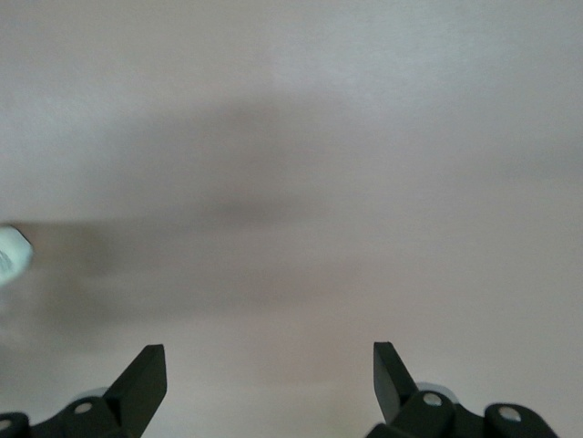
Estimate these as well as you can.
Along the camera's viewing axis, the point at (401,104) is 40.1 centimeters out.
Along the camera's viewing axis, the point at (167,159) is 43.5 centimeters out.
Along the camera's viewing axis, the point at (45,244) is 48.5 centimeters out.
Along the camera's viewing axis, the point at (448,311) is 49.4 centimeters out.
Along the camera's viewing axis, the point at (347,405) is 56.4 centimeters out.
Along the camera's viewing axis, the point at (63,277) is 50.2 centimeters out.
